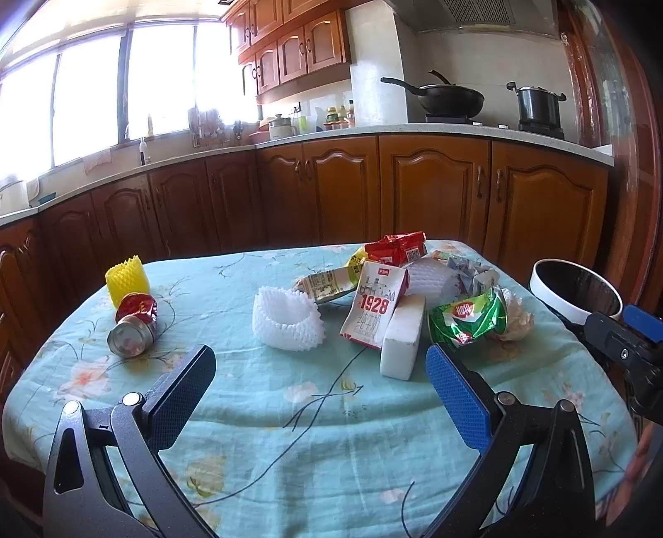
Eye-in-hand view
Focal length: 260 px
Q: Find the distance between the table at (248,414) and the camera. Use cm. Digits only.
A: 18.8
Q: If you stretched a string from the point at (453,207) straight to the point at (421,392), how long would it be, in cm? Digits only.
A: 81.4
